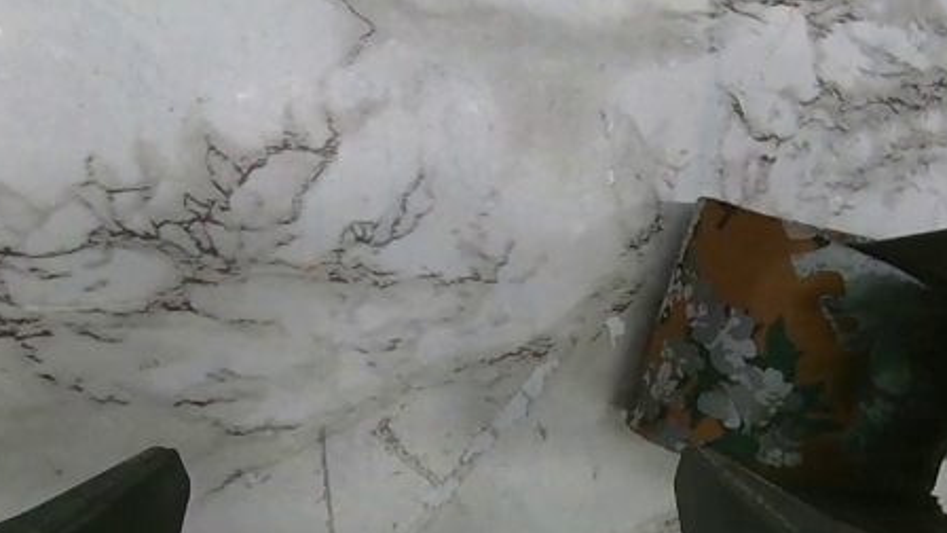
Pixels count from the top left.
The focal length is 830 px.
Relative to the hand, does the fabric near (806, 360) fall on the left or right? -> Right for the fabric near (806, 360).
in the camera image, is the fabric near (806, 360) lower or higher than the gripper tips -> In the camera image, the fabric near (806, 360) appears higher than the gripper tips.
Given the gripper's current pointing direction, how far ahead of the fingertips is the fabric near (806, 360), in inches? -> 2.2 in ahead.
